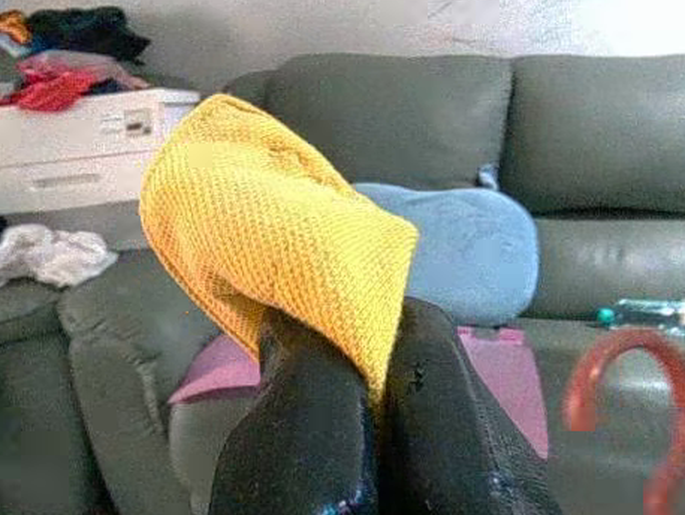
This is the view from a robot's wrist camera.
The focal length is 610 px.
<question>Estimate the camera's range to the point at (268, 327). Round it.</question>
<answer>8 cm from the camera.</answer>
<question>Is the point at (165, 226) farther from the camera than the point at (456, 397), or is it the other way around?</question>
<answer>The point at (165, 226), by depth.</answer>
<question>What distance separates the point at (83, 213) from the camera? Round it.</question>
<answer>Its depth is about 104 cm.</answer>
<question>Estimate the camera's range to the point at (497, 220). Round it.</question>
<answer>Around 121 cm.</answer>
<question>What's the distance to the point at (196, 361) from the camera position? Round it.</question>
<answer>99 cm.</answer>
<question>please estimate depth for the point at (226, 228)
Round it.</question>
<answer>It's about 9 cm away.</answer>
<question>How far apart, point to point, are the point at (165, 226) and the point at (456, 397)? Round it.</question>
<answer>Approximately 6 cm.</answer>
